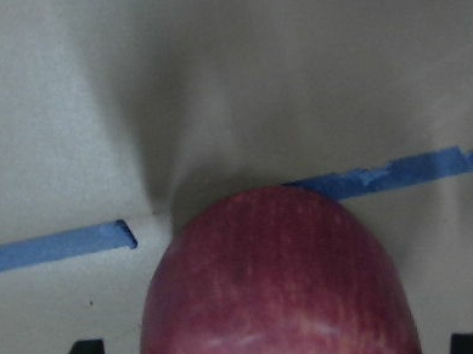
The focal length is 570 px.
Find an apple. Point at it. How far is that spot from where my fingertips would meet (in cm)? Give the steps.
Where the fingertips would meet: pixel (274, 351), depth ≈ 16.0 cm
Apple: pixel (280, 329), depth ≈ 11.7 cm
Forward = object depth − fingertip depth = 11.7 − 16.0 = -4.3 cm
Right of the fingertips ≈ -0.2 cm
Down from the fingertips ≈ -2.0 cm
Straight-line distance = √(forward² + right² + down²) = √((-4.3)² + (-0.2)² + (-2.0)²) = 4.7 cm
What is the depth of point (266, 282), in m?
0.12
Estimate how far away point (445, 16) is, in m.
0.15
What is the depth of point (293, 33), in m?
0.15
